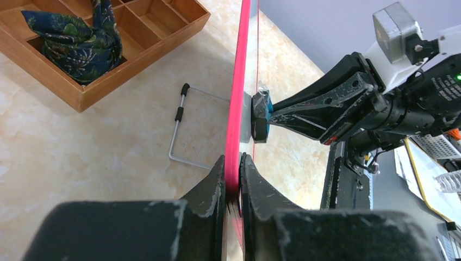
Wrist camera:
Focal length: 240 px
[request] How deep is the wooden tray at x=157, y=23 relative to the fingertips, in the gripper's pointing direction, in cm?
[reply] About 39.1 cm.
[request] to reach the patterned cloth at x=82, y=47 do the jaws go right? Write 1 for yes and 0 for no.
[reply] 0
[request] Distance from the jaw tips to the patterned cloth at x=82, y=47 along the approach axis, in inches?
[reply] Something like 7.3 in.
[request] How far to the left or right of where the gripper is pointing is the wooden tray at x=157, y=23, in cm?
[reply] Probably 15.6 cm left.
